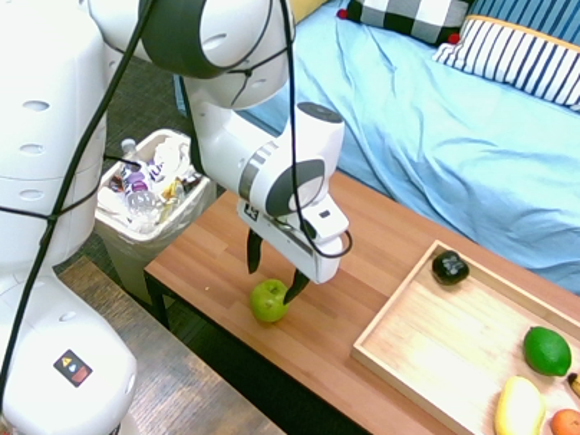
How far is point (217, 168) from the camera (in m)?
0.778
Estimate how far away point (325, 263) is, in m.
0.843
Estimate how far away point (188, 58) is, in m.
0.383
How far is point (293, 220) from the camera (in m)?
0.846
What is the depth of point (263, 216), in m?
0.929
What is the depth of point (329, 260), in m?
0.848
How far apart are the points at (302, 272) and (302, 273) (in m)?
0.003
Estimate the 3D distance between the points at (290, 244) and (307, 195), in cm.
15.0
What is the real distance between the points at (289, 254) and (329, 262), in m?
0.076
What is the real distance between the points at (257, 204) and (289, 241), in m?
0.161
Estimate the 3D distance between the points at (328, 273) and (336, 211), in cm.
9.5
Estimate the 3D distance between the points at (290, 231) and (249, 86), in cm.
38.4
